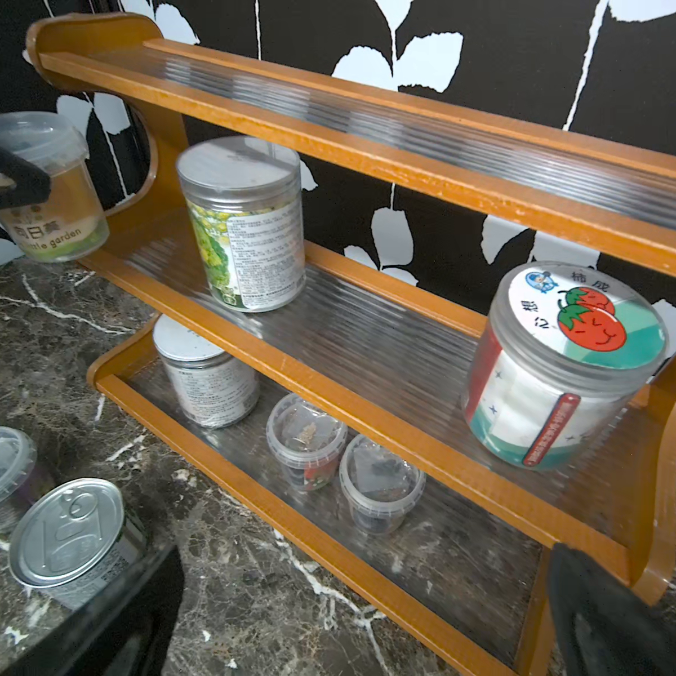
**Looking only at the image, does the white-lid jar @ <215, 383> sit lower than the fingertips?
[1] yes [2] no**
2

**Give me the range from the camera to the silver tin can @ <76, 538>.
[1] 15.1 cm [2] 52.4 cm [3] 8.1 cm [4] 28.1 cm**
4

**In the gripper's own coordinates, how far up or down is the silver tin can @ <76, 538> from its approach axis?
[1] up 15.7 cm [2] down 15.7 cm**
2

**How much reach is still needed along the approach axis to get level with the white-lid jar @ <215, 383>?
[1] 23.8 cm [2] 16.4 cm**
1

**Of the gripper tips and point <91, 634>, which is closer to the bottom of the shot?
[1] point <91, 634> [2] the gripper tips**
1

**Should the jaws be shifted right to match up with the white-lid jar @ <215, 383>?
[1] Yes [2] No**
2

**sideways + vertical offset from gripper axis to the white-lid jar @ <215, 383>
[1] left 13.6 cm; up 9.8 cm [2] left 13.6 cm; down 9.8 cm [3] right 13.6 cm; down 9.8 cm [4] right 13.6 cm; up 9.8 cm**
2

